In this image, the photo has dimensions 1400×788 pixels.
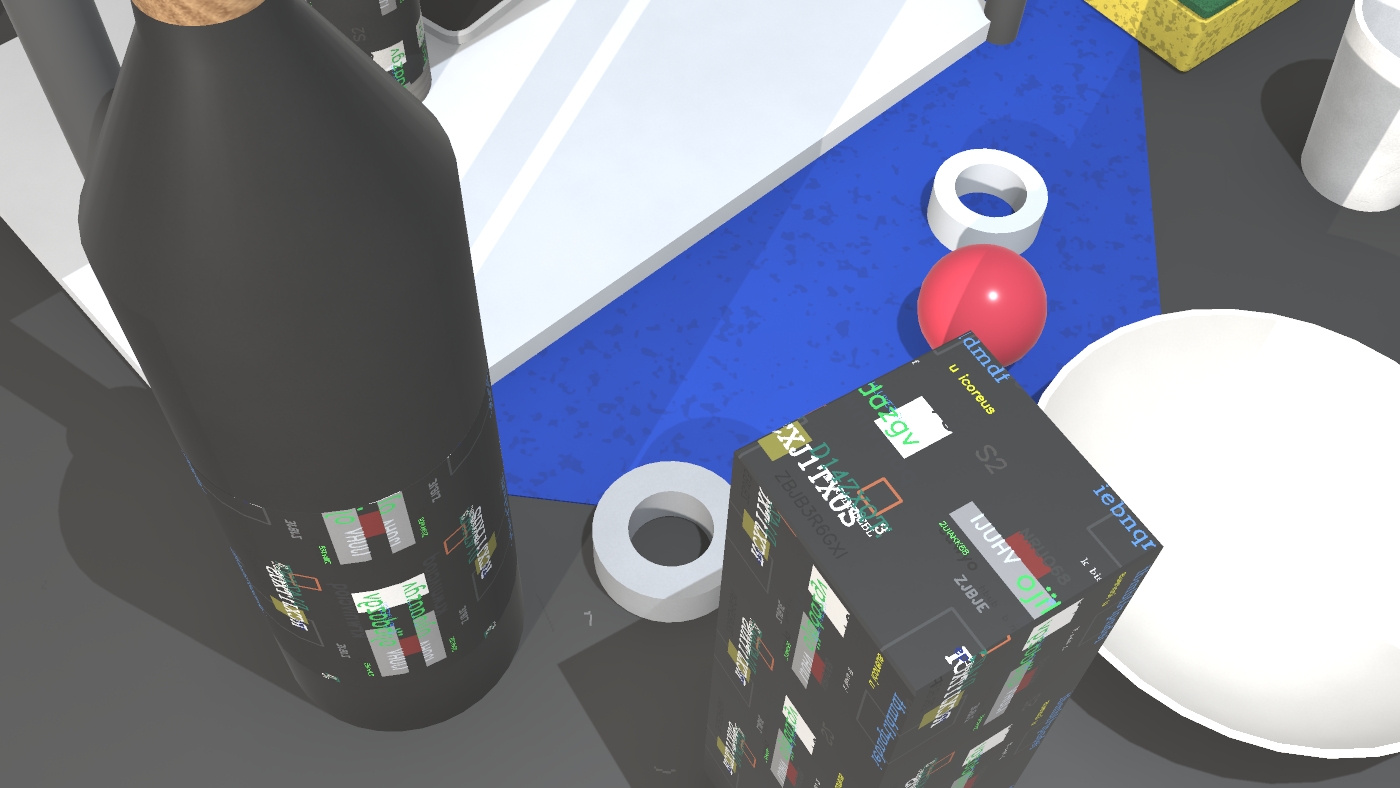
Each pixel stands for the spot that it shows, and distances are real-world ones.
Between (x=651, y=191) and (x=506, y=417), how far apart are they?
12.7cm

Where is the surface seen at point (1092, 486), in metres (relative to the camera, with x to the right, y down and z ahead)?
(0.090, 0.021, 0.328)

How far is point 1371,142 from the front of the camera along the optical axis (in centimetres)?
62.6

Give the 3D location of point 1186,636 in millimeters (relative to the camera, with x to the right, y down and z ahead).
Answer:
(180, 90, 532)

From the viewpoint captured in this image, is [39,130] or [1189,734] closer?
[1189,734]

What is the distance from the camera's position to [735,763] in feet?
1.503

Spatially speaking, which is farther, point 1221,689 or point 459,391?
point 1221,689

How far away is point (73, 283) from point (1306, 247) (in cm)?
53.8

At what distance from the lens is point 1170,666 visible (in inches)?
20.42

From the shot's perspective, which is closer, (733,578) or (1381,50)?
(733,578)

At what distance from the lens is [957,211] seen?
62.8 cm

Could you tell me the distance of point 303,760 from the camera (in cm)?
50.0

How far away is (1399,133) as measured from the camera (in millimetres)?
615

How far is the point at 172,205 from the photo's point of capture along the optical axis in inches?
11.91

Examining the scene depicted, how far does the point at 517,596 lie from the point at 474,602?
0.157 feet

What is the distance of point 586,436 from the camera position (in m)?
0.578

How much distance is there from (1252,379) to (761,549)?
12.47 inches

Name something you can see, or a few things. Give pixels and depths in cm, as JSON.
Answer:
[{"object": "box", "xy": [912, 585], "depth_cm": 31.2}, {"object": "ball", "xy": [984, 301], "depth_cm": 56.3}]
